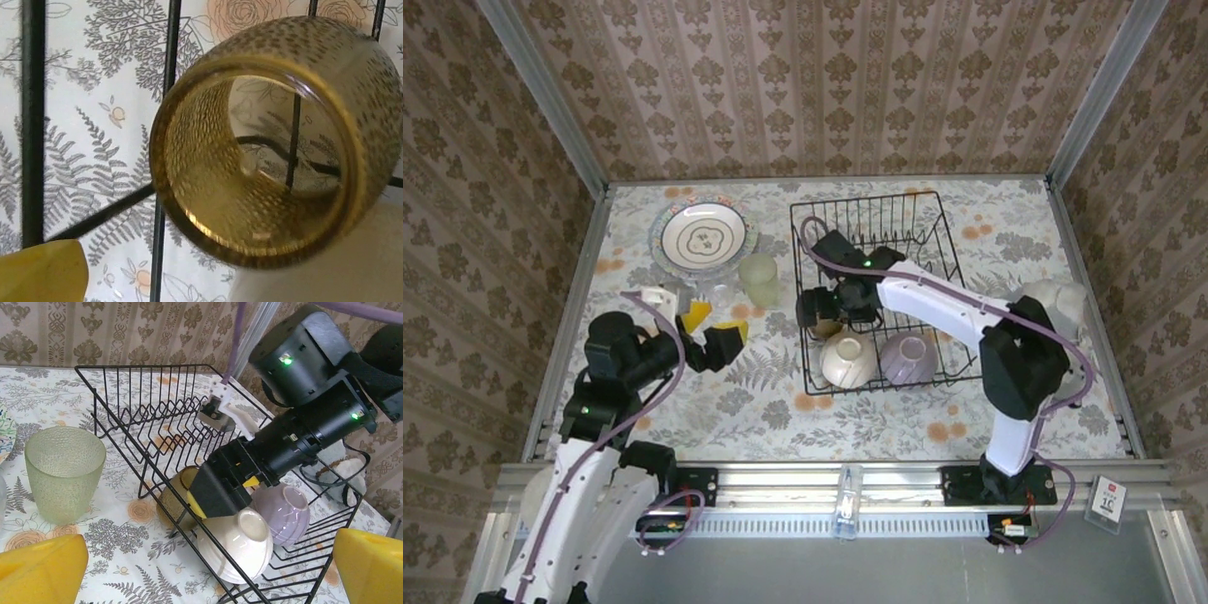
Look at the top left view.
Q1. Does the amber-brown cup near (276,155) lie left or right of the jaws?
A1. right

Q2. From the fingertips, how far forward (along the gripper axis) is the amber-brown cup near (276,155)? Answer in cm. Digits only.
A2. 9.2

